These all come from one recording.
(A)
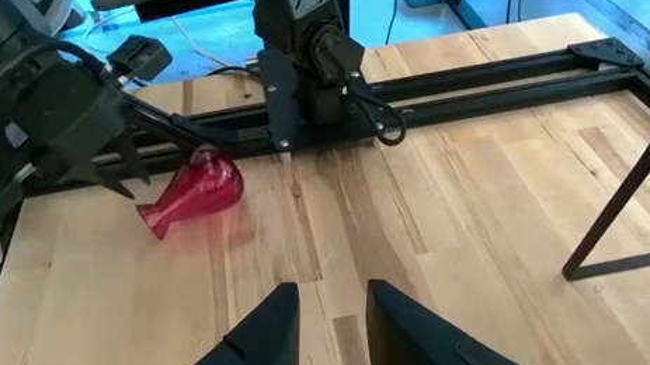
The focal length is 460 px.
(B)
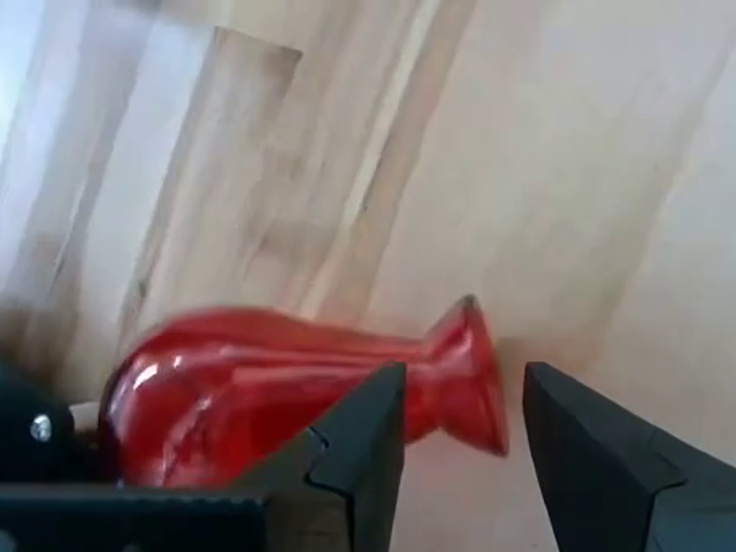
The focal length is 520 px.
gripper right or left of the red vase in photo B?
Right
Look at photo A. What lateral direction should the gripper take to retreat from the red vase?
Right
